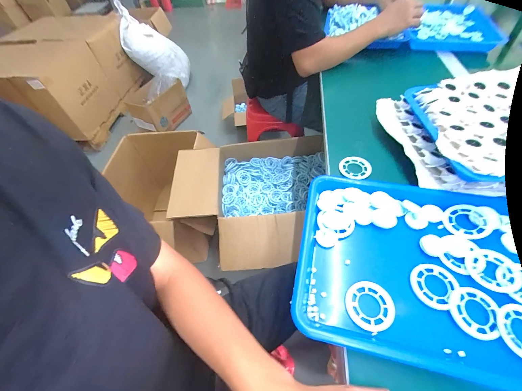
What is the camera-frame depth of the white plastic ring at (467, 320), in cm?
28.0
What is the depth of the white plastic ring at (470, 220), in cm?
34.7
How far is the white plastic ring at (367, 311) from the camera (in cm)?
29.6
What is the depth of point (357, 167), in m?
0.44
